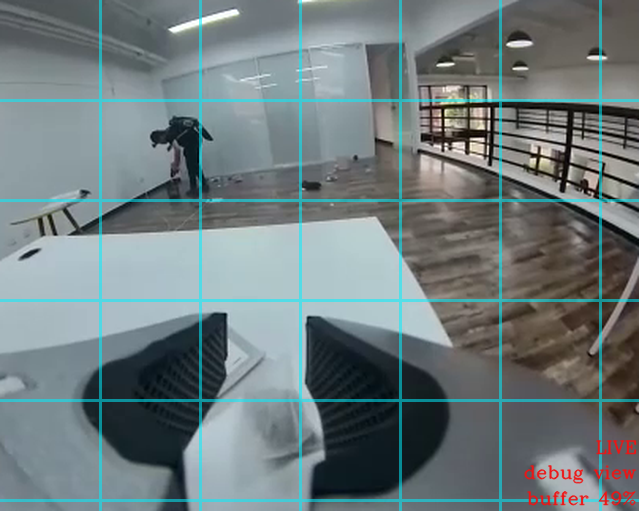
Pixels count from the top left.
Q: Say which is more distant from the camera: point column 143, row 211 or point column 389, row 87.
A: point column 389, row 87
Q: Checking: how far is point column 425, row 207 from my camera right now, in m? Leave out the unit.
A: 2.1
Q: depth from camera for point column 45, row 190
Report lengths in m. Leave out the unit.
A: 1.5
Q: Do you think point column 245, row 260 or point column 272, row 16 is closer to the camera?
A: point column 245, row 260
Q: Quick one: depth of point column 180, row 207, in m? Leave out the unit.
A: 2.7
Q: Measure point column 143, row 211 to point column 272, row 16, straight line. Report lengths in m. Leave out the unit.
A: 4.0
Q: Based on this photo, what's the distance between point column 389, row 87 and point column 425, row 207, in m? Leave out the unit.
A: 3.8
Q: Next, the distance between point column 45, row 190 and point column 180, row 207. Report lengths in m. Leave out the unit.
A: 1.7
